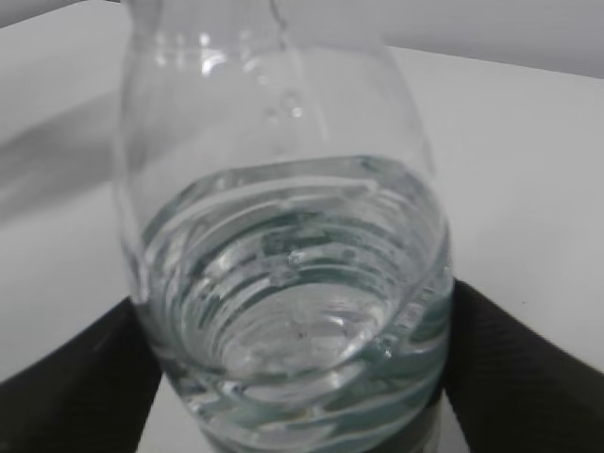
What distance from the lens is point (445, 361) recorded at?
11.3 centimetres

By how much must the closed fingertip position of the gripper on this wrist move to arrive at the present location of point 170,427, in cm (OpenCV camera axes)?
(-4.9, 5.7, 5.5)

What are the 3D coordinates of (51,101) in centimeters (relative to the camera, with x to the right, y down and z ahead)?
(-24.1, -10.3, 44.5)

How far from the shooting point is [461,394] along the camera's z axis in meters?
0.11

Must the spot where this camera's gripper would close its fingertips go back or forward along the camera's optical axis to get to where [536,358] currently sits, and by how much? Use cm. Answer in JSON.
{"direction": "back", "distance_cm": 3.8}

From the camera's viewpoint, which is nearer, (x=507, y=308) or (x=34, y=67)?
(x=507, y=308)

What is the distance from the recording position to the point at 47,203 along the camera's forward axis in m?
0.31

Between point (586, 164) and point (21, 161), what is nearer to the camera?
point (586, 164)

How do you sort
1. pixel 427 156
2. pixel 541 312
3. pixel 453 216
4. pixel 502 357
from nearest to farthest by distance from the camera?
1. pixel 502 357
2. pixel 541 312
3. pixel 453 216
4. pixel 427 156

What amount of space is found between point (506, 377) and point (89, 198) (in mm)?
287

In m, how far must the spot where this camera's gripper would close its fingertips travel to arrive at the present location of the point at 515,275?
0.14

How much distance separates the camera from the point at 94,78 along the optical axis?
47.9cm

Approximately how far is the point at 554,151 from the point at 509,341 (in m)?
0.24

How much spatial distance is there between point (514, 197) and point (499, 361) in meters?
0.19

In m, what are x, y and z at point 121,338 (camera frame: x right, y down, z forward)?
(-0.036, 0.026, 0.093)

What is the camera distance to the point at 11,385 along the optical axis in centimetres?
7.4

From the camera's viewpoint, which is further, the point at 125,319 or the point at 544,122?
the point at 544,122

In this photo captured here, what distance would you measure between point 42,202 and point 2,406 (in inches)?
10.88

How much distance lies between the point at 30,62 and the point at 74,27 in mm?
128

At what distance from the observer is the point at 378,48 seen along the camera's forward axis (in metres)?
0.44

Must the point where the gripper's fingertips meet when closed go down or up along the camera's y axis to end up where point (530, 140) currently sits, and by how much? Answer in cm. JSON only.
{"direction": "up", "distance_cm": 7.0}

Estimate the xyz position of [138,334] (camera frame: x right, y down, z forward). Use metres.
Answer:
(-0.036, 0.027, 0.101)

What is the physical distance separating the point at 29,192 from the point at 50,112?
0.13 m

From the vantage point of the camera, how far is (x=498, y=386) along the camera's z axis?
0.291ft

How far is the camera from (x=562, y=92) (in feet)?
1.12

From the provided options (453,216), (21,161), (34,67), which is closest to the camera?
(453,216)

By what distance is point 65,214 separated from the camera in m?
0.30
